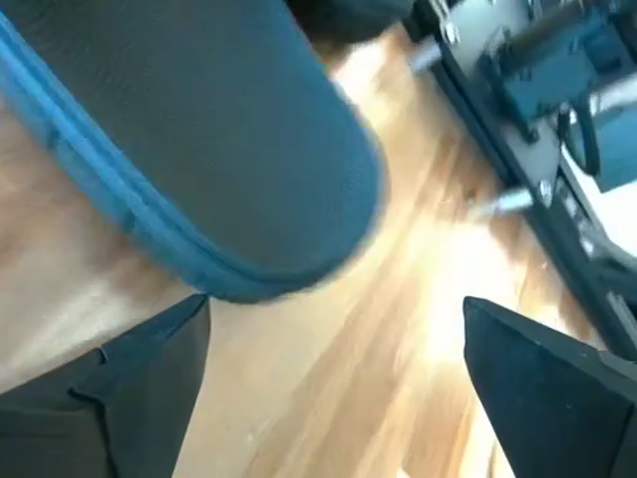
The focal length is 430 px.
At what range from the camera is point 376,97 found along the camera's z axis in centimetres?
20.9

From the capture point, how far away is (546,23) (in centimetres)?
24.1

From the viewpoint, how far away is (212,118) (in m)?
0.132

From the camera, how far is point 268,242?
0.129 m

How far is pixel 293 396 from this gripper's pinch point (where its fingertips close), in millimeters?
35

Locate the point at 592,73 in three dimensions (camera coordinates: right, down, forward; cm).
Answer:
(14.9, -9.0, 23.8)

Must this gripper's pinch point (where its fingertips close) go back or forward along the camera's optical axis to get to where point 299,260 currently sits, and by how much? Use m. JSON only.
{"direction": "forward", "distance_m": 0.025}

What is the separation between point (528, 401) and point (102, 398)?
0.240 feet

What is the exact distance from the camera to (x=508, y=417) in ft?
0.285

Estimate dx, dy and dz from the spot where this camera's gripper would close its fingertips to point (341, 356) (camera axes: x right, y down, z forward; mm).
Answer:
(1, 20, 35)

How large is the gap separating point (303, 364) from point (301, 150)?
2.85 inches

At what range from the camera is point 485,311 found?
9.5cm

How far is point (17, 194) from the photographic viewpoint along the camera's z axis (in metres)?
0.093

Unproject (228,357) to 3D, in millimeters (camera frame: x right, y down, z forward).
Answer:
(-25, 33, 117)

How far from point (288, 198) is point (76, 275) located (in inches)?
2.65

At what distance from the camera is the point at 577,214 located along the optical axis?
11.17 inches

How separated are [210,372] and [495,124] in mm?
217

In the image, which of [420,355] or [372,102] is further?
[372,102]

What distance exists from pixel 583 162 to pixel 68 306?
31.0 centimetres

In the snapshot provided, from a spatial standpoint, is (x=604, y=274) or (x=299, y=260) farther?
(x=604, y=274)

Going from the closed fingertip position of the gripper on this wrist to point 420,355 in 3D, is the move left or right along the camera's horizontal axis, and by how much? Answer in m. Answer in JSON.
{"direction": "right", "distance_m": 0.034}

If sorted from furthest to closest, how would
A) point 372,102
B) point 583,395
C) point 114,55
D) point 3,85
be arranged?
1. point 372,102
2. point 114,55
3. point 3,85
4. point 583,395

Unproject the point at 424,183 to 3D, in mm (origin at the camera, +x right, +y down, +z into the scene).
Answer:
(52, -27, 214)

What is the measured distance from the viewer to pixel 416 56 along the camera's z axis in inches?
9.50

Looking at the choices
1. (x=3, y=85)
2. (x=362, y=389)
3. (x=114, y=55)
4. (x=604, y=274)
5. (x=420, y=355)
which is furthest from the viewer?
(x=604, y=274)

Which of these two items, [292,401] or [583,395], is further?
[292,401]
